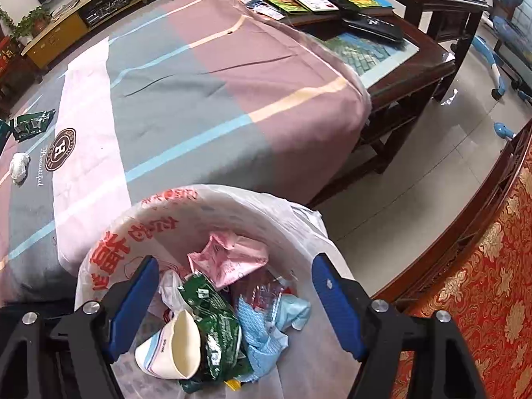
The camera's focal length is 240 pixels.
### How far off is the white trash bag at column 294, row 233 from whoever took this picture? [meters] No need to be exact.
0.19 m

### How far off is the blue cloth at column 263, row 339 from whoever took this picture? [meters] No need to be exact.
0.23 m

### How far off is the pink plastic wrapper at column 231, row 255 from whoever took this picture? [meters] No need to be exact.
0.27 m

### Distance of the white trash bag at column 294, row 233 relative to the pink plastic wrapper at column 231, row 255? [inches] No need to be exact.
4 in

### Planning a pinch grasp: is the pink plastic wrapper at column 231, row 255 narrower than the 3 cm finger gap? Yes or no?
No

